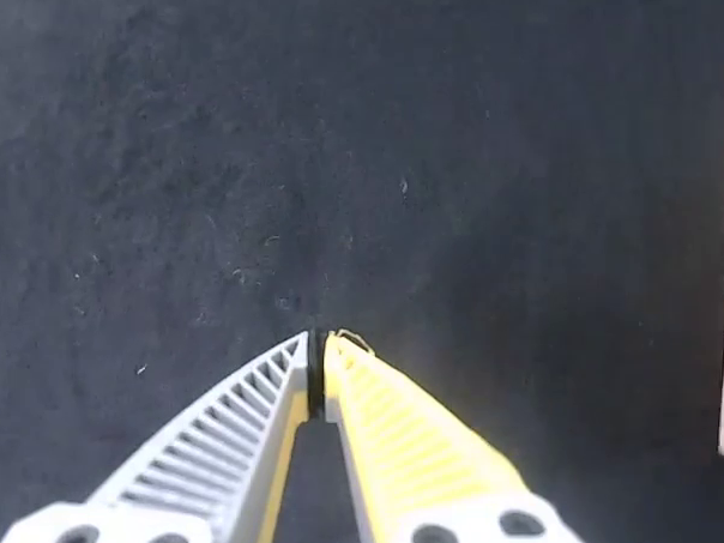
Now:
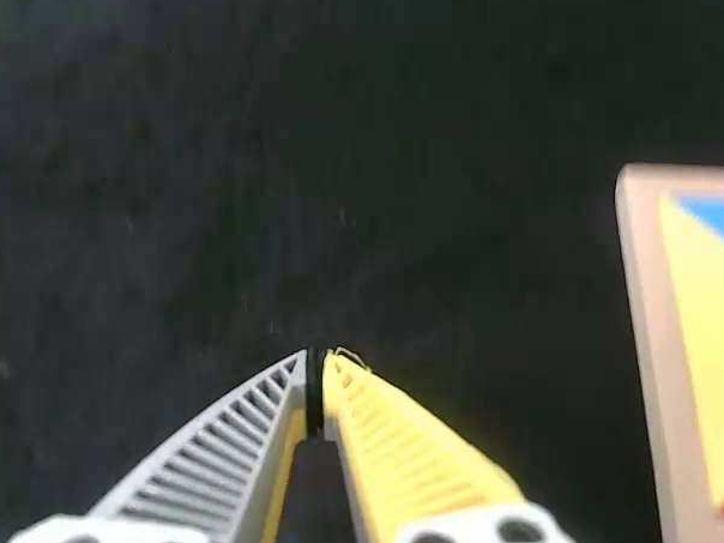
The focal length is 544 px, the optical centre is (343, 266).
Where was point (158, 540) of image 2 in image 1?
on the gripper
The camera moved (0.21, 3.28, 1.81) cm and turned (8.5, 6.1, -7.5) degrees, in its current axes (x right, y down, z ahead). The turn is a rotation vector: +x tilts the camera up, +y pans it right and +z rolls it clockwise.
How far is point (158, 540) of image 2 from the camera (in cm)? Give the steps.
Match in image 1: it moves with the camera, so can't triangulate
Depth ~ 6.8 cm
